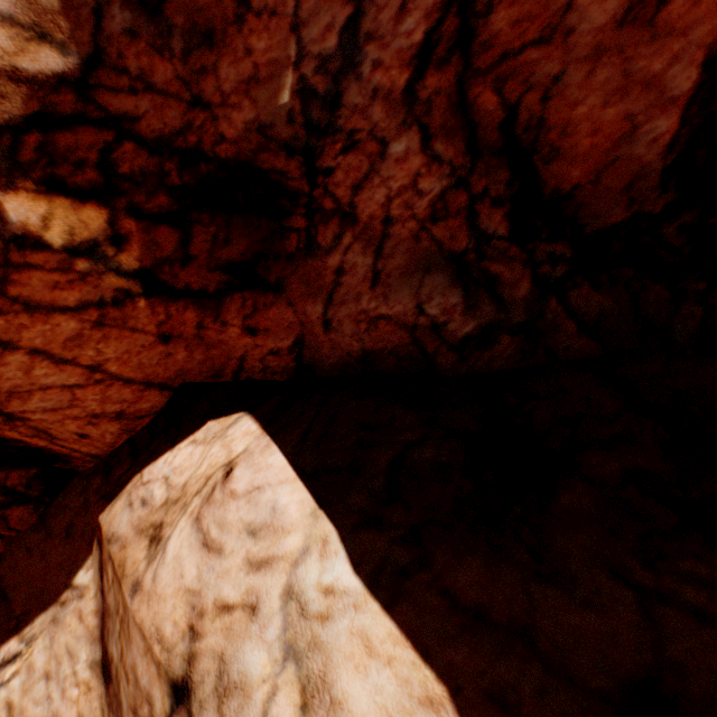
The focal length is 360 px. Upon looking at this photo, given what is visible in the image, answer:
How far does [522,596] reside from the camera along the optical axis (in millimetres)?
2621

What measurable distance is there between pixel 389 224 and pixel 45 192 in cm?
373

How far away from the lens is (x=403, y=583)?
9.57 feet

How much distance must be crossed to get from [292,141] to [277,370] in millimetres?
3068

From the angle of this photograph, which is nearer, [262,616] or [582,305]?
[262,616]

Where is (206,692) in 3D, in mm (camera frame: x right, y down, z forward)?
(-1305, 2875, 3082)

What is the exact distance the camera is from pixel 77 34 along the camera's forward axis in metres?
3.74

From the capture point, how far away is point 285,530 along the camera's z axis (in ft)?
11.4

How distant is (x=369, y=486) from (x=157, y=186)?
4.29 m

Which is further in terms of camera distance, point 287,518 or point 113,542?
point 113,542

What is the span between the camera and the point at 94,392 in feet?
16.6

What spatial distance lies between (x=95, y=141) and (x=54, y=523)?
5.99 metres

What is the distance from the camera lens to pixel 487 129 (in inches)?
158

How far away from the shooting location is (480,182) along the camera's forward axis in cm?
429

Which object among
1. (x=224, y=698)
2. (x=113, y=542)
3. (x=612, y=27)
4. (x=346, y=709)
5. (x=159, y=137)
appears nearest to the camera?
(x=346, y=709)

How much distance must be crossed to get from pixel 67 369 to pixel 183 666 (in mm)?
3765

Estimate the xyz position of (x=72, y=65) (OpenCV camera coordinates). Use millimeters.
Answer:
(-2997, -3068, 3754)

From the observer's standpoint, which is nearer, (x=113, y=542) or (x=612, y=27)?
(x=612, y=27)

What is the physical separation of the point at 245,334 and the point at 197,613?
327 centimetres

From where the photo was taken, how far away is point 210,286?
5.05 meters

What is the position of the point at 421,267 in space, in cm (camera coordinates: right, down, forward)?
(79, -114, 446)

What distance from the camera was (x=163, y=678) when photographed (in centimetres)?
339

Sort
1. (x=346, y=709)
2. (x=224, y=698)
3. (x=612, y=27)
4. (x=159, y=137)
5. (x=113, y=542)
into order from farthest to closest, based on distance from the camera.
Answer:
(x=113, y=542) > (x=159, y=137) > (x=612, y=27) > (x=224, y=698) > (x=346, y=709)
